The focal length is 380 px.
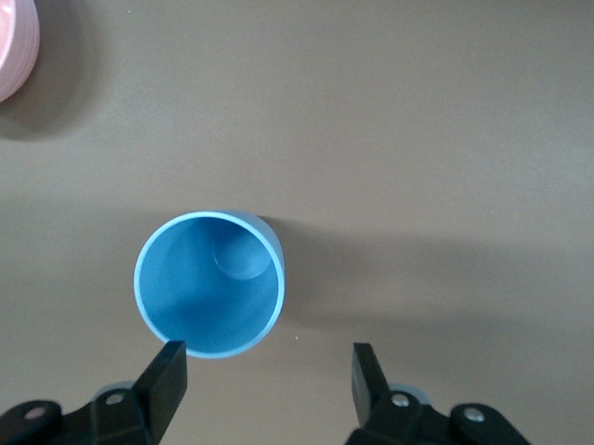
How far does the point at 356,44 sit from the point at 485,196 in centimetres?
15.3

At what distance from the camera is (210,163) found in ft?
0.967

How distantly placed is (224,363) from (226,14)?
0.275 meters

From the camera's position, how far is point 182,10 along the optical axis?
0.282 metres

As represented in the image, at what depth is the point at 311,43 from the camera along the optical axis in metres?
0.283

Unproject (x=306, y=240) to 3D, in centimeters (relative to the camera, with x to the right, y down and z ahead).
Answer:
(0.8, 1.4, 30.0)

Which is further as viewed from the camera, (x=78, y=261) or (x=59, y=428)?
(x=78, y=261)

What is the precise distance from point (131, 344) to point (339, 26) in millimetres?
302

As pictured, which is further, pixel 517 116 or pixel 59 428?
pixel 517 116

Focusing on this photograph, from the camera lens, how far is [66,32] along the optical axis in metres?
0.285

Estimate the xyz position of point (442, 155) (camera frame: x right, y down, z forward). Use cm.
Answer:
(11.2, -5.1, 29.1)

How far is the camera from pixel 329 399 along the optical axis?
315mm

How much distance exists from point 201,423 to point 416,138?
29.4 cm

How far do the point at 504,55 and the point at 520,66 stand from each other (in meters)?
0.014

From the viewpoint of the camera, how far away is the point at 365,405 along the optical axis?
124 millimetres

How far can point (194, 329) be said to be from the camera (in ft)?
0.728

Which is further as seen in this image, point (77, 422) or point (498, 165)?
point (498, 165)

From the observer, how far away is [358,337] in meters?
0.309

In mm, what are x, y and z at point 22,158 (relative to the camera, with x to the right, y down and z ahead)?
(-218, -50, 297)

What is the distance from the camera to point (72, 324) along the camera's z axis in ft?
1.026

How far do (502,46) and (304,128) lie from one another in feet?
0.524
